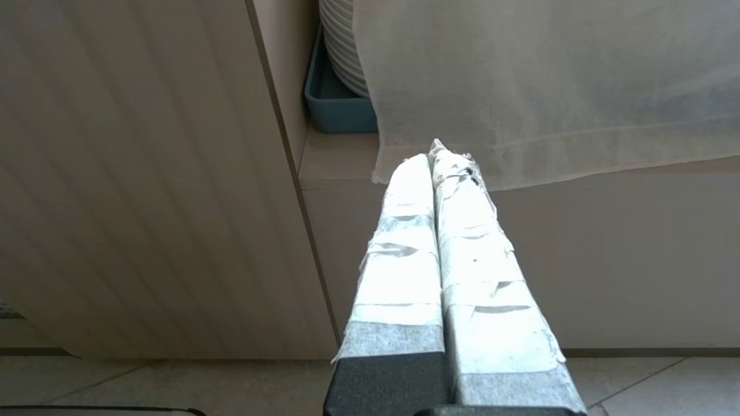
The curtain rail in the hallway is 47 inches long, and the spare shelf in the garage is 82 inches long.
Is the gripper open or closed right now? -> Closed, or very nearly
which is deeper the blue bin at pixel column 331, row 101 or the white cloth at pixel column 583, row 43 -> The blue bin
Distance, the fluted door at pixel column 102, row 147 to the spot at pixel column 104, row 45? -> Around 10.5 centimetres
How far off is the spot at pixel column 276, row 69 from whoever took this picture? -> Around 35.7 centimetres
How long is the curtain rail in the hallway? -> The curtain rail in the hallway is 47 inches long.
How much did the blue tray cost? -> Can't tell from the photo
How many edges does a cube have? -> A cube has 12 edges.
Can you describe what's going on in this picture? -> Two gripper fingers wrapped in pale, worn tape reach toward a light-coloured ledge or cabinet. A thin, see-through whitish cloth hangs over part of it, next to a blue tray holding something white and ridged. A grooved beige panel fills the left side, and there is a tiled floor along the bottom.
